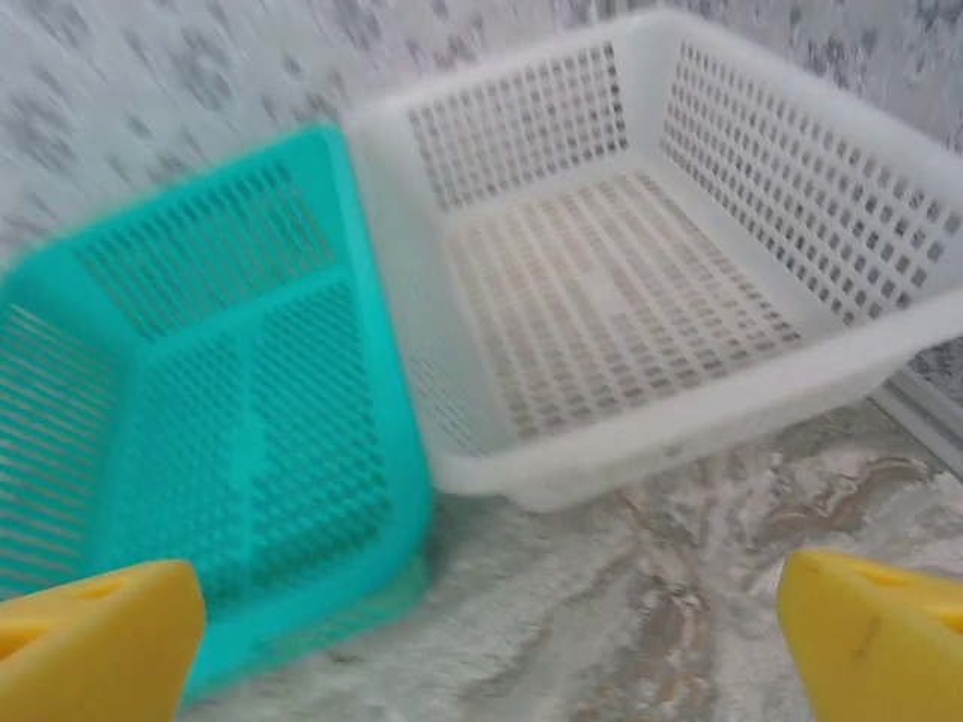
<question>57 cm forward along the gripper axis — would that still leave it short of the white basket at pixel column 659, row 248?</question>
<answer>No.</answer>
<question>Which way is the teal basket at pixel column 205, row 406 from the gripper, left or right? Use a full sentence.</question>
<answer>For the teal basket at pixel column 205, row 406, it's left.</answer>
<question>tcp to the teal basket at pixel column 205, row 406 along the approach axis, how far
A rough figure will do. Tell me briefly.</question>
<answer>About 28 cm along the axis.</answer>
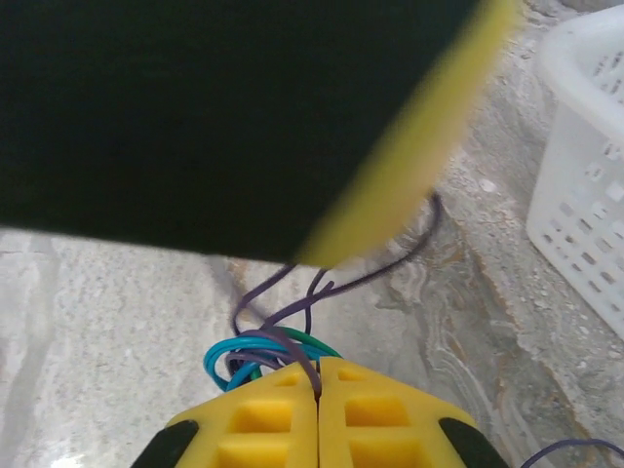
<question>21 cm forward along the gripper axis — would that still leave it short of the white basket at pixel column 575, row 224?</question>
<answer>No.</answer>
<question>Which way is the white basket from the gripper, left or right? Tell me briefly.</question>
<answer>For the white basket, it's right.</answer>
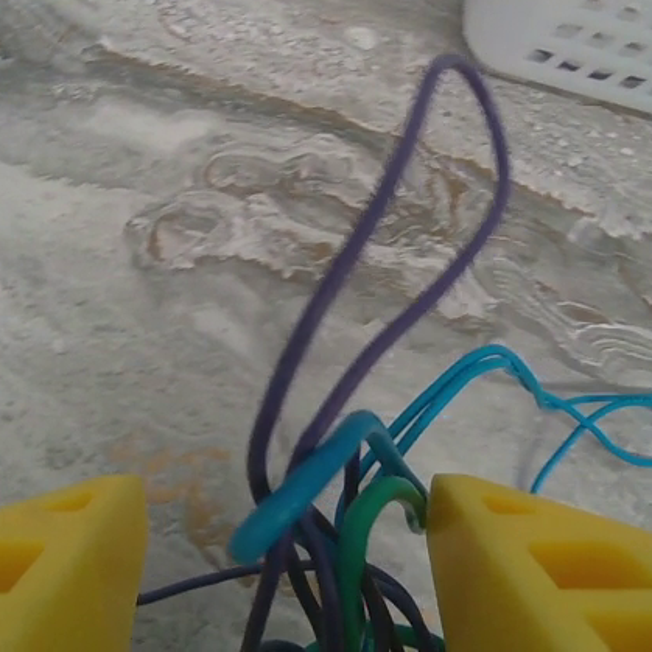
<question>20 cm forward along the gripper axis — would that still leave it short of the white basket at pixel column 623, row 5?</question>
<answer>No.</answer>
<question>Which way is the white basket from the gripper, left or right? Tell me briefly.</question>
<answer>For the white basket, it's right.</answer>
